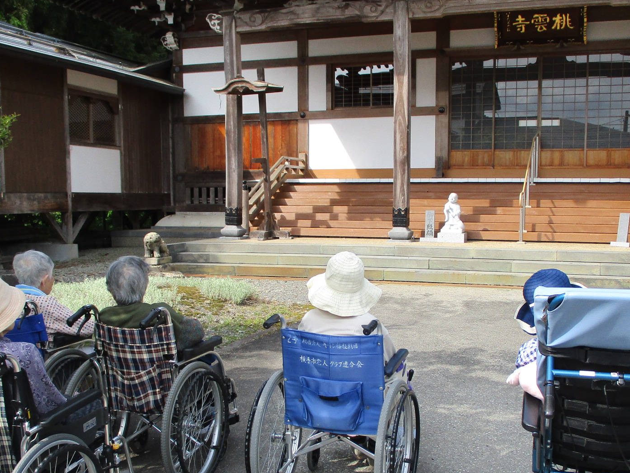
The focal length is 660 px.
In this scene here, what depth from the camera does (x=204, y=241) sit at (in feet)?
39.1

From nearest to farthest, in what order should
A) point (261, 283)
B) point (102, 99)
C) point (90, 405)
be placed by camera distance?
point (90, 405)
point (261, 283)
point (102, 99)

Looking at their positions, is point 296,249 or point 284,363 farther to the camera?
point 296,249

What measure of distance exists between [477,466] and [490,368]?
212 centimetres

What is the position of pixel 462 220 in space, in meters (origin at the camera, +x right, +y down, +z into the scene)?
(2.76, -0.30, 12.42)

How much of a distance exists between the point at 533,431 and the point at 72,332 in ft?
9.05

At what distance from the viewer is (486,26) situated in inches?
558

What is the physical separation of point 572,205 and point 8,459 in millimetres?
11132

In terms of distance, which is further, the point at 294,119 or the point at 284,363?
the point at 294,119

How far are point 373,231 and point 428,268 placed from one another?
249 cm

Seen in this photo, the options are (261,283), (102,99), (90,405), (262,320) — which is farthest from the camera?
(102,99)

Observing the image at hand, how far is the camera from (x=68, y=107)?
13.6 m

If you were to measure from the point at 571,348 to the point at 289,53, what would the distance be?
1390 centimetres

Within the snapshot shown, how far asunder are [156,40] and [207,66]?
18.5ft

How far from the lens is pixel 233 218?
12.6 meters

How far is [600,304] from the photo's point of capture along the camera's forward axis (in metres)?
2.51

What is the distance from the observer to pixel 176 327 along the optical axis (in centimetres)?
370

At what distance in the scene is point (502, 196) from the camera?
12.7m

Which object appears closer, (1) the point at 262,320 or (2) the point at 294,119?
(1) the point at 262,320

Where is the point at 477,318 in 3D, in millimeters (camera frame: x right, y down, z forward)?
(1931, 979, 7841)

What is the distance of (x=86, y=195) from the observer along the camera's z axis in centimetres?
1391

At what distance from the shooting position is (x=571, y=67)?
14.0 m

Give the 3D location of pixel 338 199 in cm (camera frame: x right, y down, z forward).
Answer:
(48, -74, 1355)
